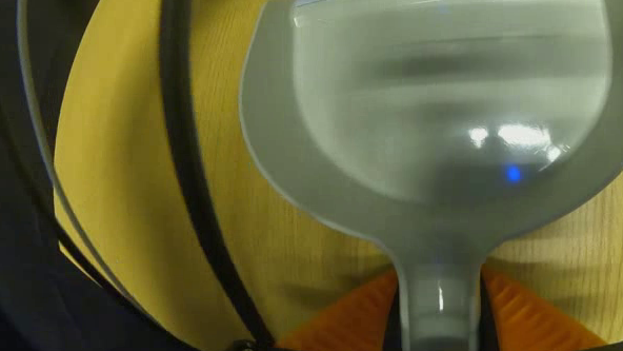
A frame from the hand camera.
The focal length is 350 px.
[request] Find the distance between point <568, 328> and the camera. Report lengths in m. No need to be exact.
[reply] 0.07 meters
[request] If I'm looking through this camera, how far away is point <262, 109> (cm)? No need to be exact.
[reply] 16 centimeters
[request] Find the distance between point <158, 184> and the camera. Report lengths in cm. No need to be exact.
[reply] 24 centimeters
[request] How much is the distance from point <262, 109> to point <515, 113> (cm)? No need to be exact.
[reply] 11 centimeters
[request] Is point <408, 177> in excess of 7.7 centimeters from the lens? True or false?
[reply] true
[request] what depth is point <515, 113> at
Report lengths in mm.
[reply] 123 millimeters
